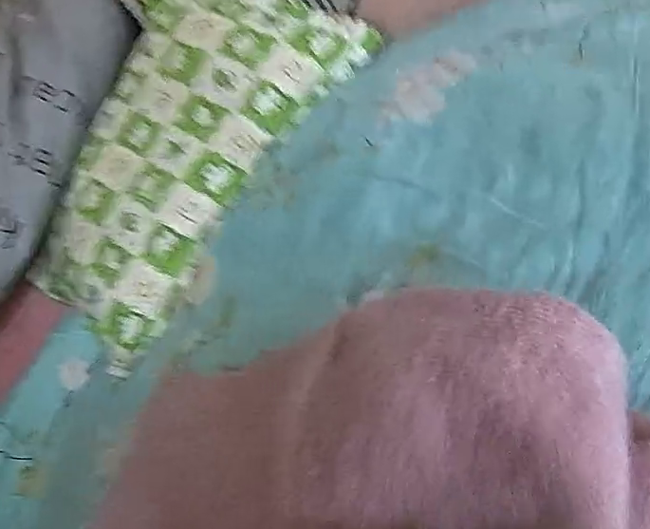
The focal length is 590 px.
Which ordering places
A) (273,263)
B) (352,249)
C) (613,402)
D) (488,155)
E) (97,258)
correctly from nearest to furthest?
(613,402), (488,155), (352,249), (273,263), (97,258)

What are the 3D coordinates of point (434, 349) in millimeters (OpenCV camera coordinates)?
(30, 23, 157)

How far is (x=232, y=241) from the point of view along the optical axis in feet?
1.45

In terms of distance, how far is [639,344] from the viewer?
0.560 ft

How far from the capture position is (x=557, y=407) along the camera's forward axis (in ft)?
0.40

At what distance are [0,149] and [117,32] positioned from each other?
0.17 metres

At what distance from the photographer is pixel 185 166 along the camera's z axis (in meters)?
0.48

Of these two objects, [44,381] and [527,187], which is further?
[44,381]

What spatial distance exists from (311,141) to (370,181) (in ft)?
0.33

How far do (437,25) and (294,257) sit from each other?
0.22 metres

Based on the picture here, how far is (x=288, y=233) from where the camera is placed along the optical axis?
388mm

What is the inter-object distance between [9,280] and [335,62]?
342 millimetres

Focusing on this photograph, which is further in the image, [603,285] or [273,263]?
[273,263]

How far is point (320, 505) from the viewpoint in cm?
15.1

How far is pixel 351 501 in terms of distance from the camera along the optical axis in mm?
143

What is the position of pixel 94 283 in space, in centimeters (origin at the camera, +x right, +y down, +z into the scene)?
(-20.7, 0.8, 49.7)

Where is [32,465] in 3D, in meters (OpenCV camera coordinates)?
(-0.267, 0.159, 0.451)

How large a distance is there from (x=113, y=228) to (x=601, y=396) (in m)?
0.46

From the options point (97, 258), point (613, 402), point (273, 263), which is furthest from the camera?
point (97, 258)

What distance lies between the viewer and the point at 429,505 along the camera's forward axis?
12.6cm

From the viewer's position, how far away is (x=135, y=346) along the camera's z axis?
468mm

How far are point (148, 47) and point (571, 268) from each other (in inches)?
18.08

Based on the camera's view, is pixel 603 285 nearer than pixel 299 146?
Yes
